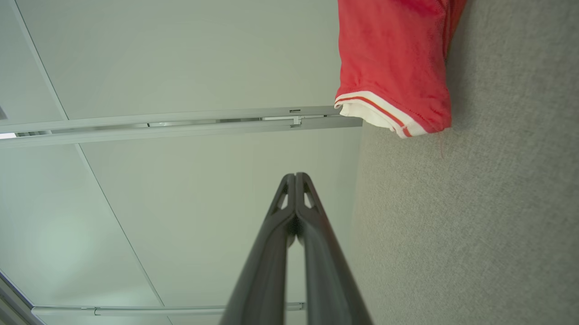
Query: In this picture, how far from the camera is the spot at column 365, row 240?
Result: 34.0 cm
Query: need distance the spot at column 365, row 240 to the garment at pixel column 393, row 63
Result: 26.6 cm
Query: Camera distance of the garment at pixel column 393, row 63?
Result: 15.5 cm
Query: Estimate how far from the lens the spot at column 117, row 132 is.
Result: 47.0 cm
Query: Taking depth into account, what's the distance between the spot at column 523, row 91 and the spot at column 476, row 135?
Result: 3.4 cm
